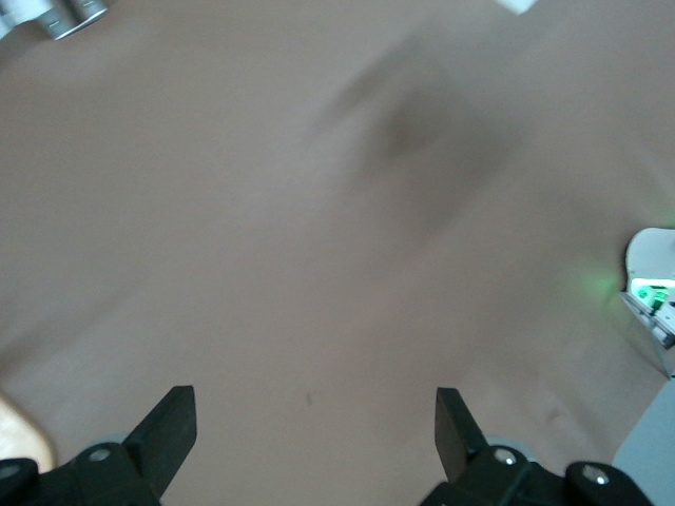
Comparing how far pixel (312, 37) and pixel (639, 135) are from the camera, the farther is pixel (639, 135).
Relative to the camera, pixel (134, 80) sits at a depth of 62 centimetres.
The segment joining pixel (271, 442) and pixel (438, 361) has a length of 30 centimetres.
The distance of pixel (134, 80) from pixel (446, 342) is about 65 centimetres.
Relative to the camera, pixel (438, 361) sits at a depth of 69 centimetres.
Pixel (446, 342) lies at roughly 70 centimetres from the camera.
